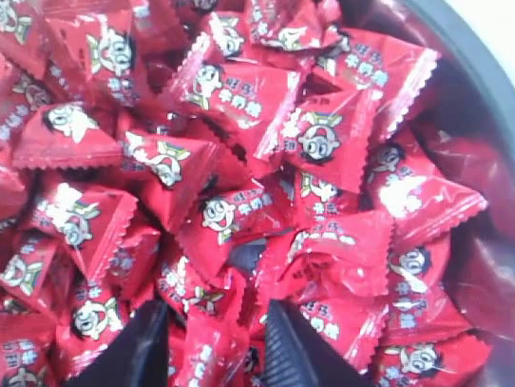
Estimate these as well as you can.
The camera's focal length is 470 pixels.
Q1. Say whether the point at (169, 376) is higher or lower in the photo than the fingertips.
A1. Lower

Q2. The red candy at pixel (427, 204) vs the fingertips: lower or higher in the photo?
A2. Higher

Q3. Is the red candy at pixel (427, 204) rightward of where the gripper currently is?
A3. Yes

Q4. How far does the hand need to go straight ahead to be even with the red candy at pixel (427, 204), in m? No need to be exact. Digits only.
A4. 0.03

